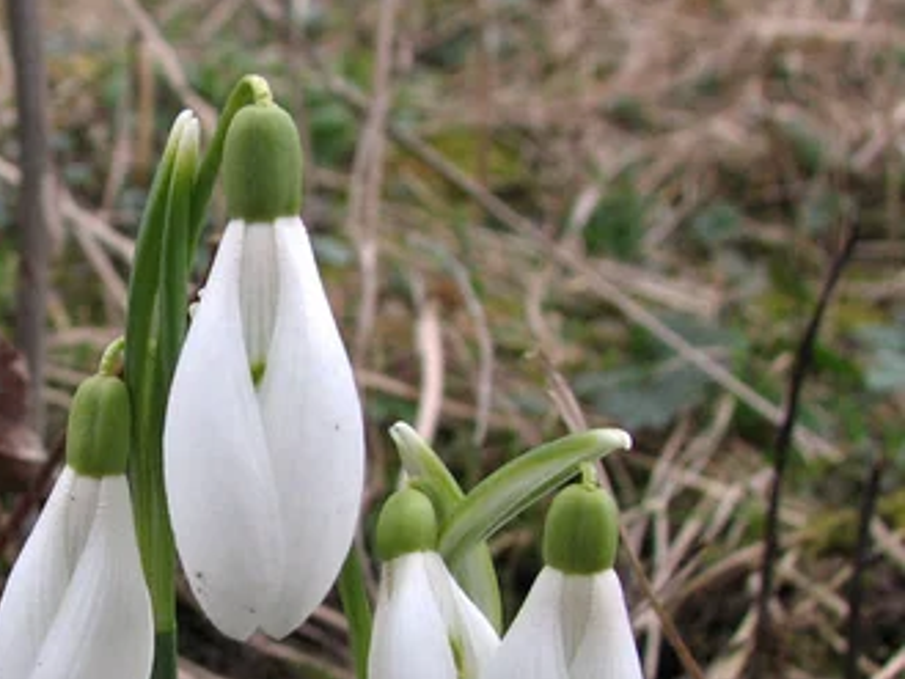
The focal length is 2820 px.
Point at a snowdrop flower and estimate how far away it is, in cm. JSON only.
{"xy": [265, 408], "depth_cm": 18.1}
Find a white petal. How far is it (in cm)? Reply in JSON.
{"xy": [221, 463], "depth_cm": 17.9}
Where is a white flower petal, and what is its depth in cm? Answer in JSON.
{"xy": [309, 432], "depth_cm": 18.0}
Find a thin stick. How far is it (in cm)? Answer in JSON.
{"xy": [785, 460], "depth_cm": 33.6}
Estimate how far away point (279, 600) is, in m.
0.181
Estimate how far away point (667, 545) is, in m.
0.405
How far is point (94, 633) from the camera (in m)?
0.191
